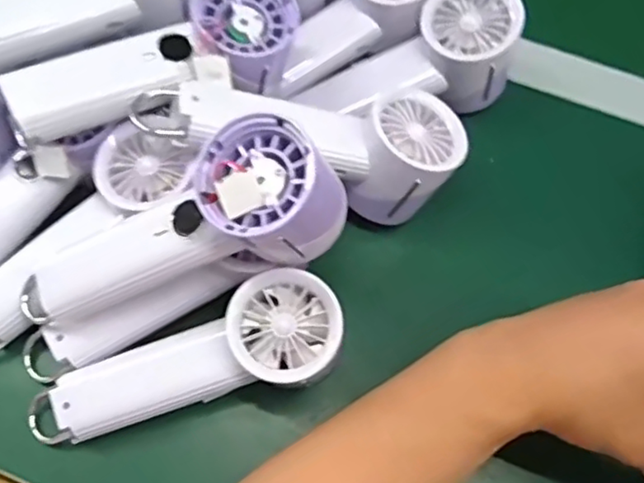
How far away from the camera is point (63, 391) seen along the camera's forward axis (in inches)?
13.79

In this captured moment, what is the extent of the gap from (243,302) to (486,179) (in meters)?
0.211

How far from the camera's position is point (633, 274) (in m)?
0.430

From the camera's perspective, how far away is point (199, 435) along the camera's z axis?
0.370m

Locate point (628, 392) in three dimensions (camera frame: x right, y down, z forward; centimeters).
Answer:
(14.0, 7.1, 29.0)

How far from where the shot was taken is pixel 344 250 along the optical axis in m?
0.432

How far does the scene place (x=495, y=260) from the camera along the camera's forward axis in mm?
438

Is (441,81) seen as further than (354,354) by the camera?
Yes

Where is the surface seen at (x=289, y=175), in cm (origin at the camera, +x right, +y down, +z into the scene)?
(-1.7, -3.0, 31.4)

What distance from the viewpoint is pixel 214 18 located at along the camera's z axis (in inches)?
15.50

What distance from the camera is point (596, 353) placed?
29.4 centimetres

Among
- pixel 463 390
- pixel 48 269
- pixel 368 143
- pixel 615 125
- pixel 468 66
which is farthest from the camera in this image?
pixel 615 125

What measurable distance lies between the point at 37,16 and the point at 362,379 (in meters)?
0.315

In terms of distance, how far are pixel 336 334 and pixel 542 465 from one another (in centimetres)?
15.9

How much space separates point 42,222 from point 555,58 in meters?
0.388

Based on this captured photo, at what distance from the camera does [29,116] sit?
13.69 inches

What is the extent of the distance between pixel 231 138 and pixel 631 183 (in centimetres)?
29.9

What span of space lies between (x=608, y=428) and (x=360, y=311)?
16.9 centimetres

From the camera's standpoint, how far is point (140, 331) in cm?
37.6

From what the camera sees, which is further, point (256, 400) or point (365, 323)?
point (365, 323)

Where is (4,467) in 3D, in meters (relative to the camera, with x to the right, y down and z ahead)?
(-0.195, 0.139, 0.358)

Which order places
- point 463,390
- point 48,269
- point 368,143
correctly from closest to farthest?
point 463,390 → point 48,269 → point 368,143
